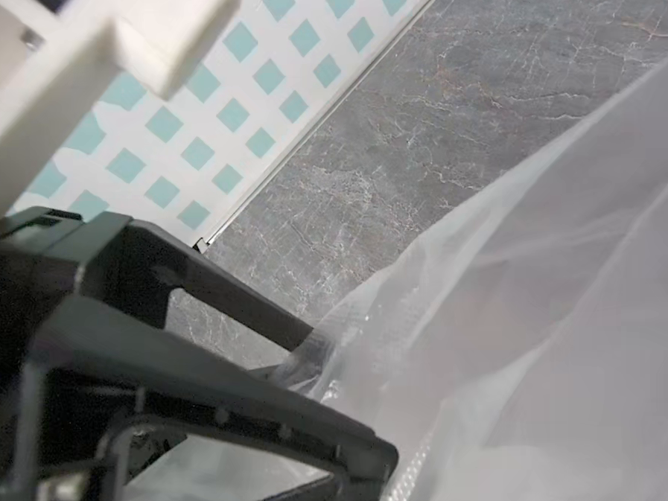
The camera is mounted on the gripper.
- If you measured straight from pixel column 360, row 179 to pixel column 654, row 59 with a ruler, what would you get?
A: 19 cm
B: 28 cm
C: 41 cm
- B
- From the camera's point of view, is pixel column 360, row 179 more than 25 cm away?
A: No
B: Yes
- B
- Please compute the straight-line distance between pixel column 584, row 53 and pixel column 345, row 115.
A: 59 cm
B: 39 cm
C: 16 cm
D: 25 cm
- D
- What distance is there between pixel column 260, row 399 and pixel column 456, row 95?
A: 138 cm
B: 45 cm
C: 95 cm
D: 65 cm
- B
- Distance of pixel column 260, row 399 from the lens?
A: 7 cm
B: 15 cm
C: 21 cm
D: 10 cm
- D
- what is distance of pixel column 584, row 53 to the camera
A: 83 cm
B: 43 cm
C: 159 cm
- B
